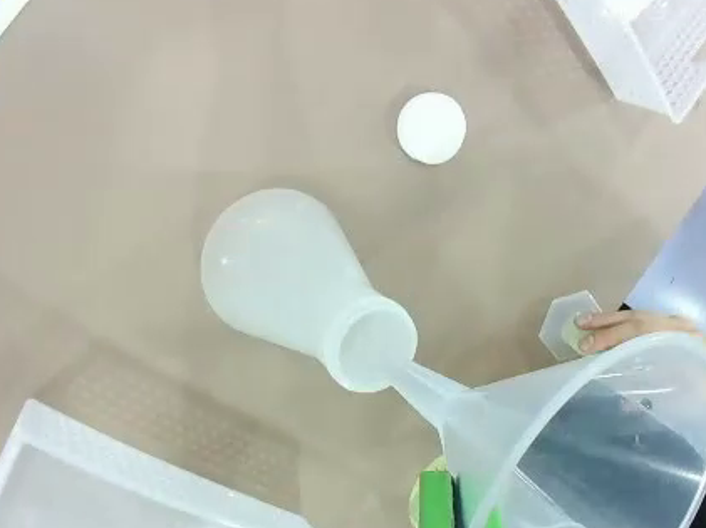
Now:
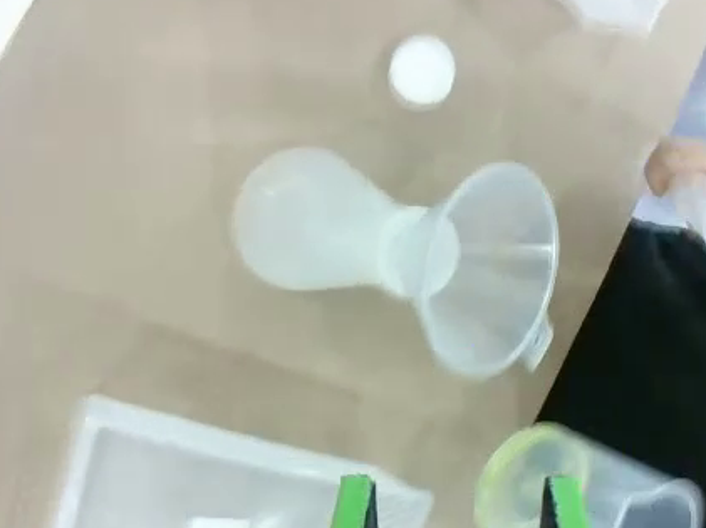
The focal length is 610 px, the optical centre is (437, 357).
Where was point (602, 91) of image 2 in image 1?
[619, 175]
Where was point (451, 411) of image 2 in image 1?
[394, 474]
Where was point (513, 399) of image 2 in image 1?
hidden
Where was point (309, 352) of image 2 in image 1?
[257, 396]
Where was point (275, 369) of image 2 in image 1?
[219, 407]
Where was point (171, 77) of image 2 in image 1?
[163, 90]
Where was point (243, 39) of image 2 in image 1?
[247, 61]
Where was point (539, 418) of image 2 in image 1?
hidden
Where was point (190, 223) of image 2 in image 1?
[156, 246]
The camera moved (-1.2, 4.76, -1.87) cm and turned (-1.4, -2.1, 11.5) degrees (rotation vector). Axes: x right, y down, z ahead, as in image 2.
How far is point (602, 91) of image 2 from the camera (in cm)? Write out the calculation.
Same point in image 1: (619, 175)
Lens distortion: too large to triangulate
Depth ≈ 57.1 cm
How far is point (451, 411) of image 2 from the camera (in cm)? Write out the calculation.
Same point in image 1: (394, 474)
Lens distortion: small
Without the rotation = (394, 474) rotated by (1.4, 2.1, -11.5) degrees = (439, 463)
Shift in y = 463 − 411 = 52 px
Pixels from centre = 463 − 357 = 106 px
Depth = (focal length × move down − pixels from centre × move ahead) / shift = (610 × 4.76 − 106 × (-1.87)) / 52 = (2903.6 − (-198.22)) / 52 = 3101.82 / 52 = 59.7 cm
